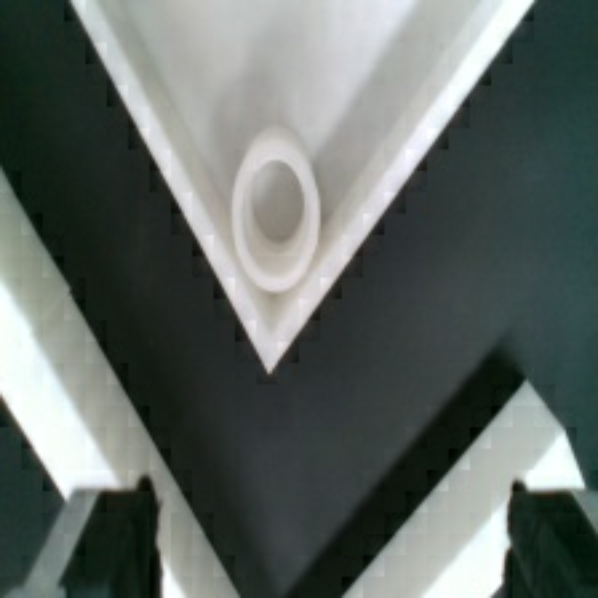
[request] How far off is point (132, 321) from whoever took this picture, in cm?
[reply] 18.9cm
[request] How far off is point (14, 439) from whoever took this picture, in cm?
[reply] 19.7cm
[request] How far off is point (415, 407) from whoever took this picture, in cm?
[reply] 20.3cm
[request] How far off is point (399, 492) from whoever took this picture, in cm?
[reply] 21.0cm
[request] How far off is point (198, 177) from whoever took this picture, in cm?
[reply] 16.4cm
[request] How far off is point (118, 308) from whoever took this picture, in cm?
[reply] 18.8cm
